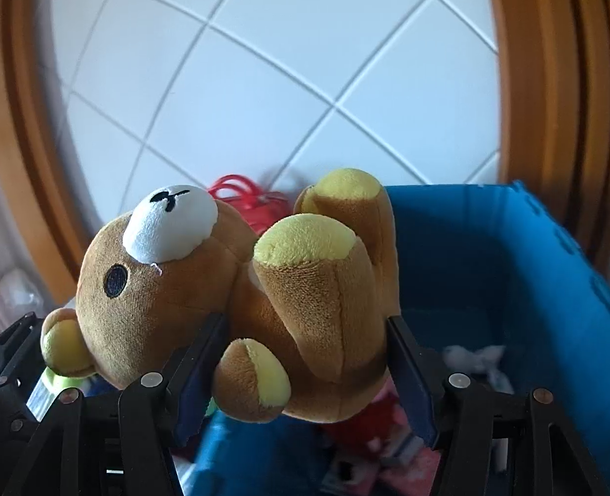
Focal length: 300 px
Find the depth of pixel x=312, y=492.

31 cm

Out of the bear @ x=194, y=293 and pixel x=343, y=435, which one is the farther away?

Pixel x=343, y=435

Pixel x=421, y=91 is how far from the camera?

64 cm

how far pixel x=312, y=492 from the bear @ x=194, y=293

38 cm

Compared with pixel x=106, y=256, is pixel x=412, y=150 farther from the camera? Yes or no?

Yes

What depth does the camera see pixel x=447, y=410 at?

7 cm

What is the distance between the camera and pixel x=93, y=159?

86 cm

